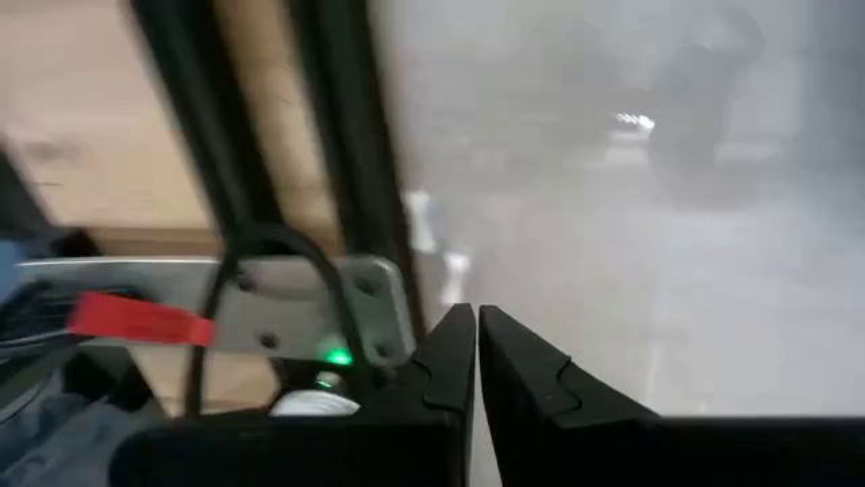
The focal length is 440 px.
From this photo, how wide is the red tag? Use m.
Around 0.013 m, I'd say.
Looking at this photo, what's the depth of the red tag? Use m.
About 0.146 m from the camera.
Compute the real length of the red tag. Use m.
I make the red tag about 0.049 m.
